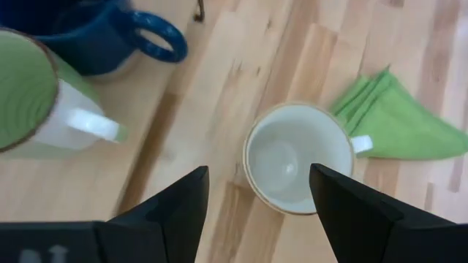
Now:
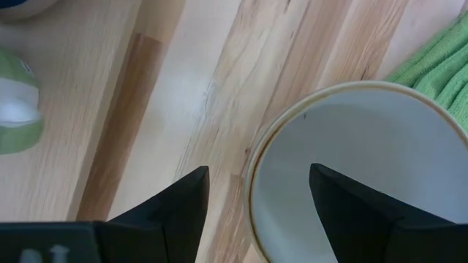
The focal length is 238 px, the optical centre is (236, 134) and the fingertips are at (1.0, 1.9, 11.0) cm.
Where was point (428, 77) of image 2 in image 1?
[343, 111]
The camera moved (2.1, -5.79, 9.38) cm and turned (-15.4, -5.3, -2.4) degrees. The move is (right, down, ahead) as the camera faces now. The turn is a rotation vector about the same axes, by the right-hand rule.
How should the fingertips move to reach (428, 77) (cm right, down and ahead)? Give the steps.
Match in image 1: (343, 111)
Lens distortion: small
Without the rotation = (343, 111) rotated by (15.4, 5.3, 2.4) degrees = (381, 46)
Parallax in x = 381 - 428 = -47 px
Pixels from centre = 381 - 236 = 145 px
Depth = (focal length * move right - pixels from centre * move ahead) / parallax = (238 * 2.1 - 145 * 9.38) / (-47) = (499.8 - 1360.1) / (-47) = -860.3 / (-47) = 18.3 cm
Right of the camera ≈ 15.0 cm
Down from the camera ≈ -4.5 cm
From the fingertips = (right, down, depth) - fingertips = (15.0, -4.5, 18.3) - (1.0, 1.9, 11.0) = (14.0, -6.4, 7.3) cm
Between the fingers? no
